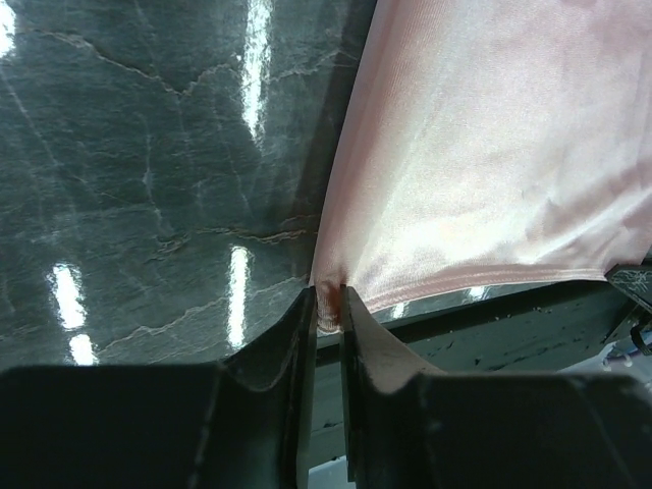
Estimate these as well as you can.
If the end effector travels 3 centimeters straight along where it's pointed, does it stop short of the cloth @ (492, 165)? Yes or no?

yes

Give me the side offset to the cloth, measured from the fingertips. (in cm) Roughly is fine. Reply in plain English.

Should be 7 centimeters to the right.

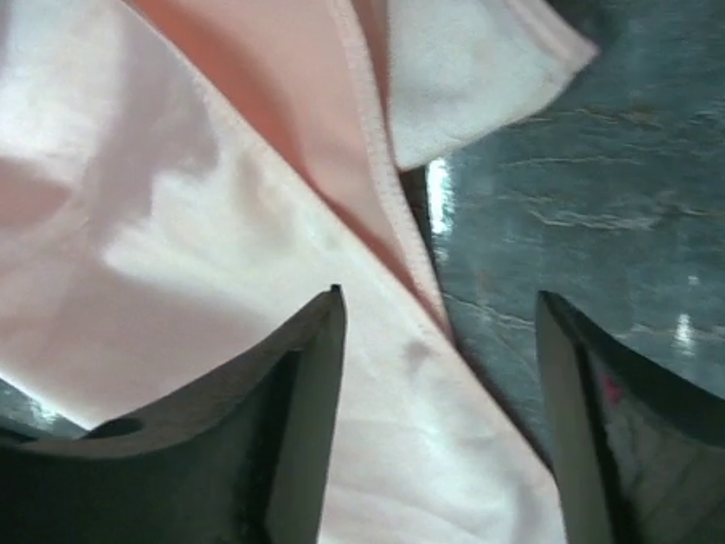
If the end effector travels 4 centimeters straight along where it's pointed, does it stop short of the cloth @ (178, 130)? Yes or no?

yes

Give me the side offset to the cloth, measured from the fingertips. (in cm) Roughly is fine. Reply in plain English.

Should be 9 centimeters to the left.

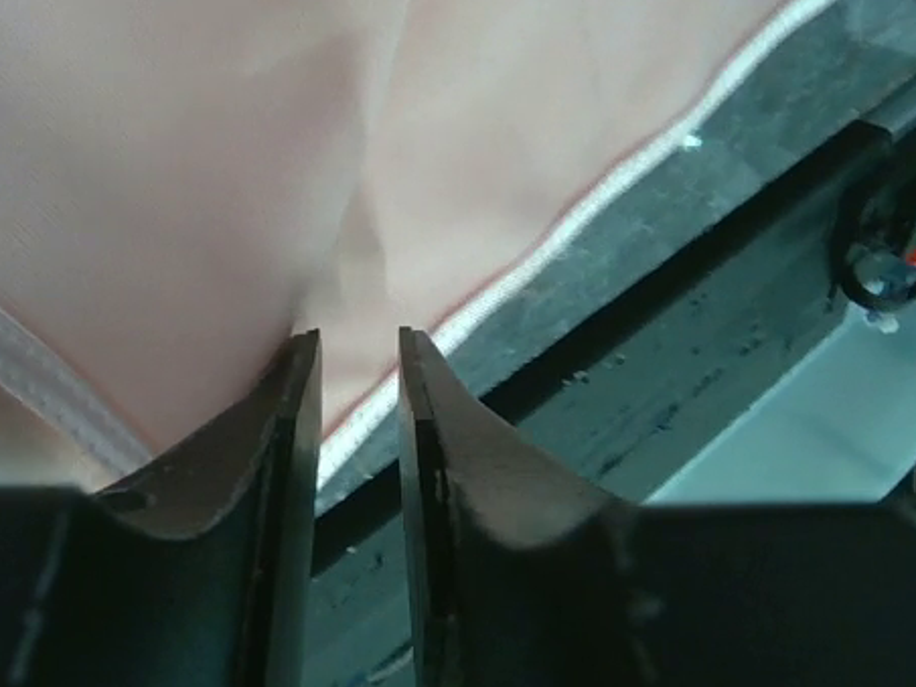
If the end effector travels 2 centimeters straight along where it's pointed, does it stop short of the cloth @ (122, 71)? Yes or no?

no

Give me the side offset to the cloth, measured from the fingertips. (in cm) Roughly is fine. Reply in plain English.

Should be 3 centimeters to the left.

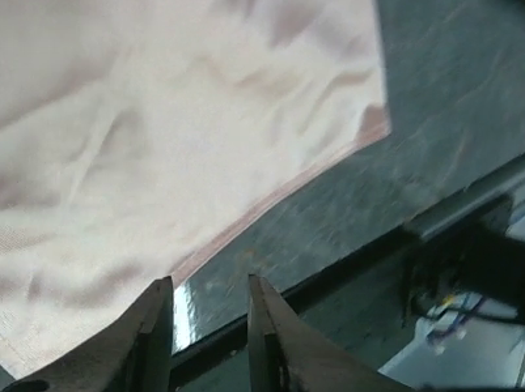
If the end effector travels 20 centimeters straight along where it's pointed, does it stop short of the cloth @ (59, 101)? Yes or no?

no

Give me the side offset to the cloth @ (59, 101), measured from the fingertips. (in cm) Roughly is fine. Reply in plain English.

Should be 6 centimeters to the left.

